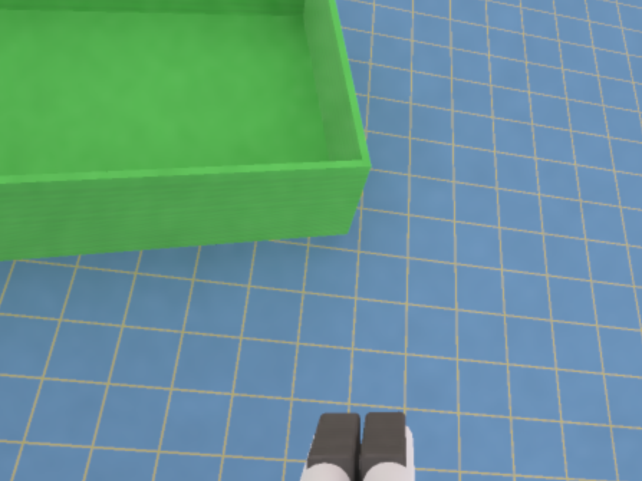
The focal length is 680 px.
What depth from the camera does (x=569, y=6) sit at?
0.329 meters

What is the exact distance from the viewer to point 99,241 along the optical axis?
0.230 m

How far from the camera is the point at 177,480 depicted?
8.18 inches

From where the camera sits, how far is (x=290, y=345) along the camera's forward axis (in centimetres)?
23.0

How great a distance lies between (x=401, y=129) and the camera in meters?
0.278

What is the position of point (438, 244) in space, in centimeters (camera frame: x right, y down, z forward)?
(4.4, 0.2, 25.5)

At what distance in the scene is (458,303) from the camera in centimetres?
24.4

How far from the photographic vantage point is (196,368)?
8.78 inches

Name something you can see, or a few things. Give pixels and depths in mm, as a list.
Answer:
- tray (63, 88): 261 mm

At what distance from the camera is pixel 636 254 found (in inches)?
10.41
